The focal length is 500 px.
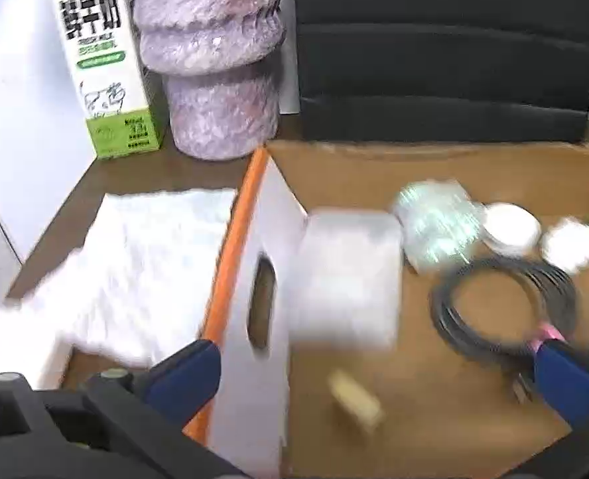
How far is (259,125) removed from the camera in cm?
45.2

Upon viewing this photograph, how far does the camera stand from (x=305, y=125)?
421 mm

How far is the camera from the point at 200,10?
1.157 feet

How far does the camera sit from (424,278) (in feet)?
1.038

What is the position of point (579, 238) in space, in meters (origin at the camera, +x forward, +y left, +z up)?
(0.300, -0.194, -0.001)

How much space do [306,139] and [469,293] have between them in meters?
0.202

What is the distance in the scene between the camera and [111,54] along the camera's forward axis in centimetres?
41.9

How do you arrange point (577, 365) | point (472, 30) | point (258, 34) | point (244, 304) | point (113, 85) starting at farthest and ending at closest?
point (113, 85) > point (258, 34) > point (472, 30) > point (244, 304) > point (577, 365)

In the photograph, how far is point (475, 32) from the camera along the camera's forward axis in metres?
0.344

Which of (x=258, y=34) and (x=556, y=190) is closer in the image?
(x=556, y=190)

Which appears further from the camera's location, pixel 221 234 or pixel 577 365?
pixel 221 234

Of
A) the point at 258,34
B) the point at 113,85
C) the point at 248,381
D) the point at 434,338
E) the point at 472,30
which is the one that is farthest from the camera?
the point at 113,85

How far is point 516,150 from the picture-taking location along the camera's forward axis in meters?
0.313

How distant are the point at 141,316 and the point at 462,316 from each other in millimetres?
209

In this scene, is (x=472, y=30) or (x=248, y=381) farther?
(x=472, y=30)

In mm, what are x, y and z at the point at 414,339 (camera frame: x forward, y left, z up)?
(287, -70, -60)

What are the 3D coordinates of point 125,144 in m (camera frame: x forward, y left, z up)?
(0.484, 0.176, 0.095)

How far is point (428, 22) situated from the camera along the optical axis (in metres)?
0.349

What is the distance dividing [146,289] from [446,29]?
0.973 feet

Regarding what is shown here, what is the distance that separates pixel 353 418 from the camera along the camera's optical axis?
0.243m

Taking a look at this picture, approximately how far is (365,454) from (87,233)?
11.49 inches

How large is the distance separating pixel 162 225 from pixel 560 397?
0.337 m

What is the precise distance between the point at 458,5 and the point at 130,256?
313mm
